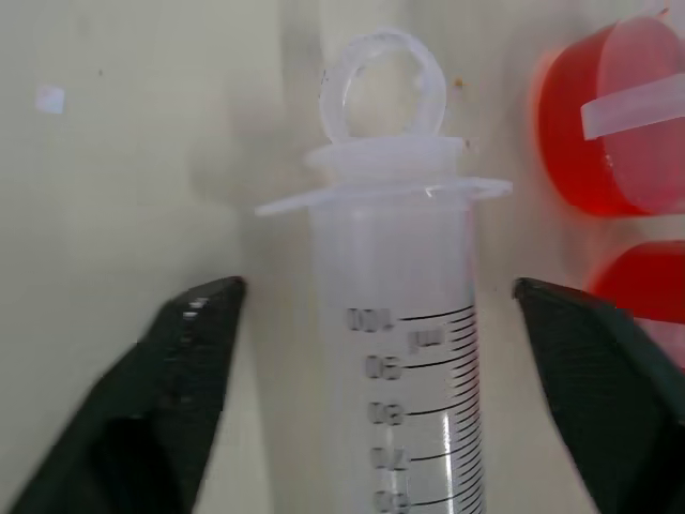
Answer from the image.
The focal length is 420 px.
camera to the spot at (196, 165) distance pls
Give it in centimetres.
The camera is 9 cm from the spot at (196, 165).
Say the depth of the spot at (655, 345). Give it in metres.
Its depth is about 0.07 m.
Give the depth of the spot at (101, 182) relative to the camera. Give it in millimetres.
I'd say 86 mm.
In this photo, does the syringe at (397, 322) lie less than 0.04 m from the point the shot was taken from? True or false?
False.
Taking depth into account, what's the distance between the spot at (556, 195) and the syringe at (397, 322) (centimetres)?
Best guess: 10 cm.
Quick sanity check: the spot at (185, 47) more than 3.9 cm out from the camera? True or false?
True.
